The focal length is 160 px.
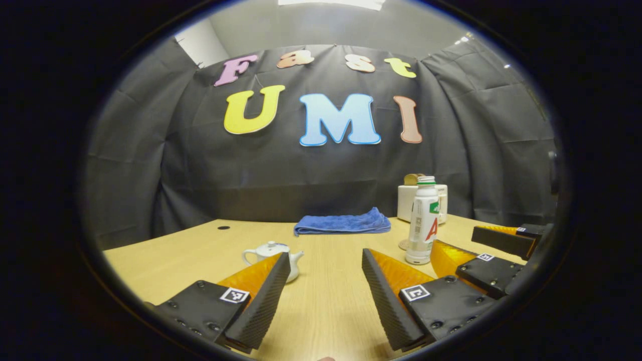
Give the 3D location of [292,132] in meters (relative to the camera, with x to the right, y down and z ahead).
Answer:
(-0.138, -0.275, 0.696)

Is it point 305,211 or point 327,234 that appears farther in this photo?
point 305,211

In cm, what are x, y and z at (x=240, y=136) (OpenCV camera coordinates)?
(-40.3, -26.8, 68.6)

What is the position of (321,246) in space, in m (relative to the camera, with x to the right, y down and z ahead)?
(-0.002, 0.208, 0.442)

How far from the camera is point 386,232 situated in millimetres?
518

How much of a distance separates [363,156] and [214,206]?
806mm

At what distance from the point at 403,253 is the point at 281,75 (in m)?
1.102

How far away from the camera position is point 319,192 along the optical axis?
0.701 meters

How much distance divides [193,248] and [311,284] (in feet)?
1.302

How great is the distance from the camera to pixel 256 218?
2.366 feet

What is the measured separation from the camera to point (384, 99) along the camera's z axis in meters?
0.712

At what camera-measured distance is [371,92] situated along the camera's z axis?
0.711 m

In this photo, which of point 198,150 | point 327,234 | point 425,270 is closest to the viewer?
point 425,270

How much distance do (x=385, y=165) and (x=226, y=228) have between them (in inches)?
31.08

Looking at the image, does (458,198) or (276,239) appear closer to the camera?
(276,239)

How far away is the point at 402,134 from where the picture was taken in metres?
0.709

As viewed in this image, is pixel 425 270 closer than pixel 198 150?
Yes

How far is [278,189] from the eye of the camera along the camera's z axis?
2.275 feet

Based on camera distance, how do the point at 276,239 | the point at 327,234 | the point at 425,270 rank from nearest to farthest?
the point at 425,270, the point at 276,239, the point at 327,234

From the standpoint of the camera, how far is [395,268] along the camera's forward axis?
95 mm

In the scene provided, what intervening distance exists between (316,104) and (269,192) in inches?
20.88

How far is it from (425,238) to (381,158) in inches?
20.60

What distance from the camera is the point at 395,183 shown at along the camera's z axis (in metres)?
0.706
